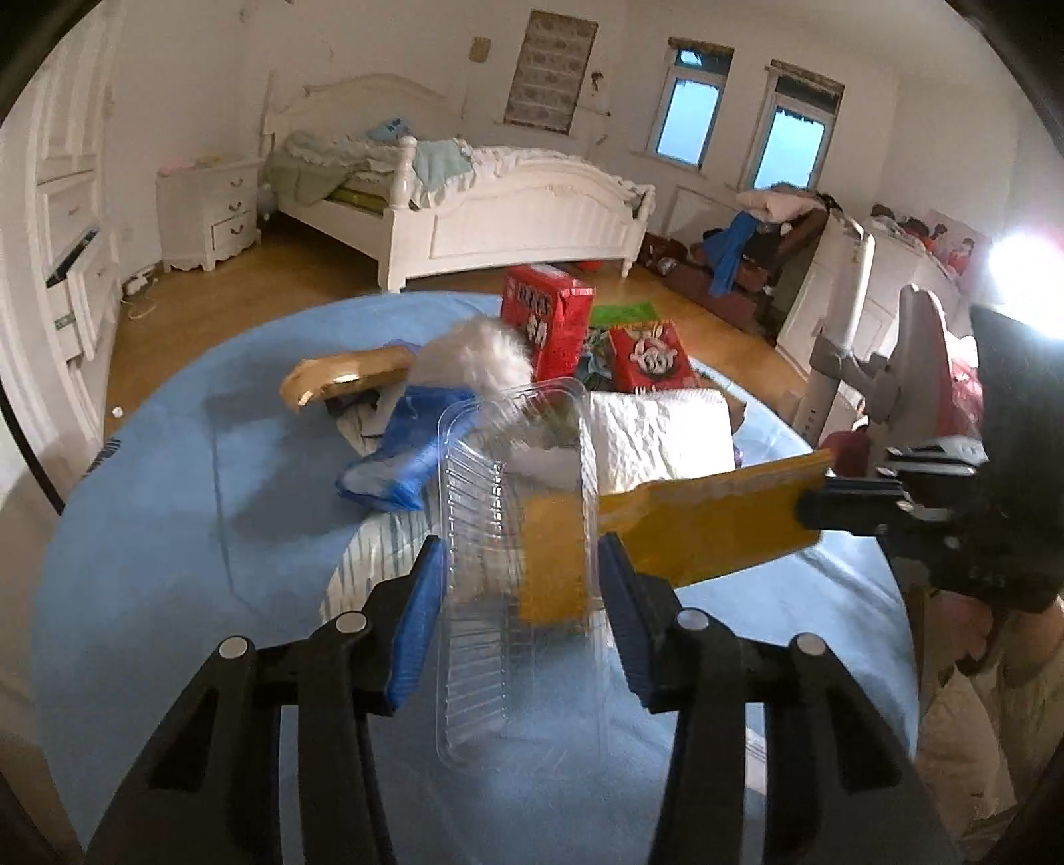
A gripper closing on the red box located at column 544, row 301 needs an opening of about 5.4 centimeters.
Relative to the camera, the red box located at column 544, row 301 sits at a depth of 22.2 centimeters.
